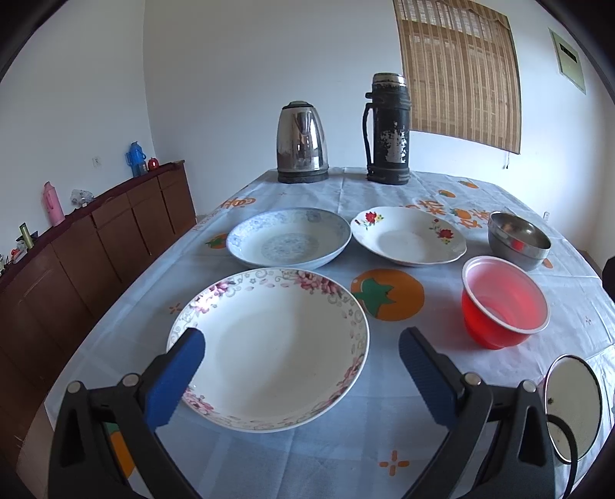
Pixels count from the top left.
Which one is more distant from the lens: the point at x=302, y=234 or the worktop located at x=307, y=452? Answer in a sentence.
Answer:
The point at x=302, y=234, it's more distant.
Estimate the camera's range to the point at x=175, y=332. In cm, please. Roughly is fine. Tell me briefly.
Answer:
Roughly 19 centimeters.
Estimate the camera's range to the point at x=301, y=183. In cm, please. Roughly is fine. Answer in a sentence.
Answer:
The camera is 65 centimeters from the point at x=301, y=183.
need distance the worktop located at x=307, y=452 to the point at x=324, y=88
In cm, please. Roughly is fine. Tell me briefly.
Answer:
About 205 centimeters.
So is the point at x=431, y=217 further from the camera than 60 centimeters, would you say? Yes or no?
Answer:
no
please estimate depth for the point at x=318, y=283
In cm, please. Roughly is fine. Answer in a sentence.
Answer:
It's 24 centimeters away.
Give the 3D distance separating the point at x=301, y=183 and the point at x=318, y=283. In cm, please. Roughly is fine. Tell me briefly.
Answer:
Roughly 48 centimeters in a straight line.
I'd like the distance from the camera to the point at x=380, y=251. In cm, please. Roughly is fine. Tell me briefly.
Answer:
32 centimeters or so.
